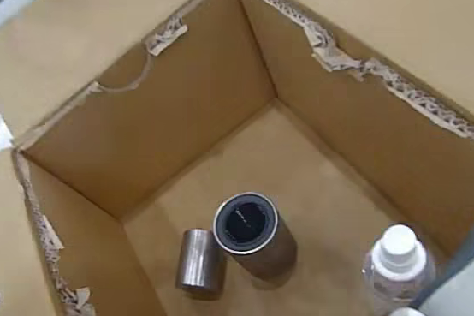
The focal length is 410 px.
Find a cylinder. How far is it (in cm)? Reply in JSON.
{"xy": [241, 231], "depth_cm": 32.7}
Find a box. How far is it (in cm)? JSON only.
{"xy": [435, 46], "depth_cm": 19.9}
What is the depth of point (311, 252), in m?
0.344
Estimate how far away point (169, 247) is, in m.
0.406
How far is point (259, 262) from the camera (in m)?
0.313
